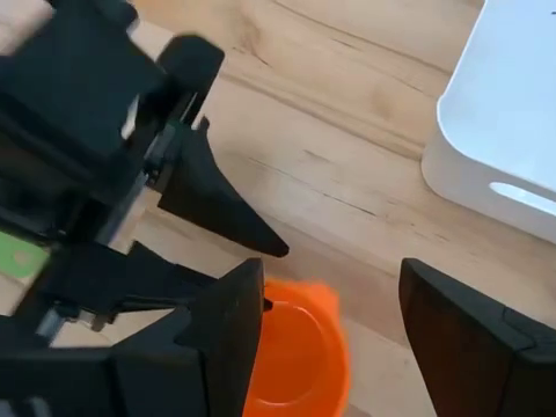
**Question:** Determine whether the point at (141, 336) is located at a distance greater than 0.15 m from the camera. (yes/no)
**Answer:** No.

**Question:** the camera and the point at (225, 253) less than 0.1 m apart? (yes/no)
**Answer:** No.

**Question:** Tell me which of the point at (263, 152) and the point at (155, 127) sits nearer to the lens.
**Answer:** The point at (155, 127).

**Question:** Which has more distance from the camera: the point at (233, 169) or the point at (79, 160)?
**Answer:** The point at (233, 169).

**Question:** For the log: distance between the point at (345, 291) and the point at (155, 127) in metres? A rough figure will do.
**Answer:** 0.15 m.

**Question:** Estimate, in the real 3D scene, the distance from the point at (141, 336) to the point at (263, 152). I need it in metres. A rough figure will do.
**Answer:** 0.22 m.

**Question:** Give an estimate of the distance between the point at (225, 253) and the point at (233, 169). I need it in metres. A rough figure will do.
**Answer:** 0.06 m.

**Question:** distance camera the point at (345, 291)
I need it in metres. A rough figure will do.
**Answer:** 0.24 m.

